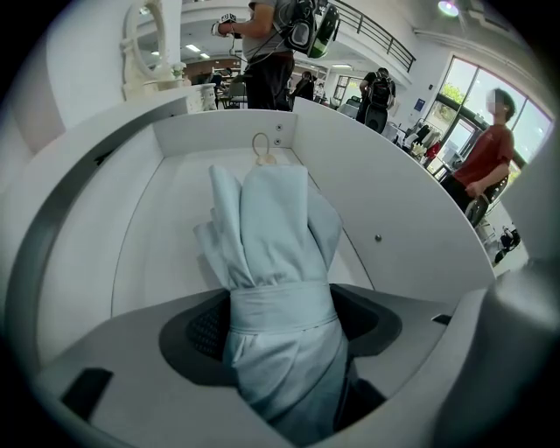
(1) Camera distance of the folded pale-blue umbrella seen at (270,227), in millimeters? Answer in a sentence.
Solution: It's 90 mm away.
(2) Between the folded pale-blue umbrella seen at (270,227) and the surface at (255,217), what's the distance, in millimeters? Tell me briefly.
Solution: About 12 mm apart.
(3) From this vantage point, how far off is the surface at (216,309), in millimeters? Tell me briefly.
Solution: Maybe 74 mm.
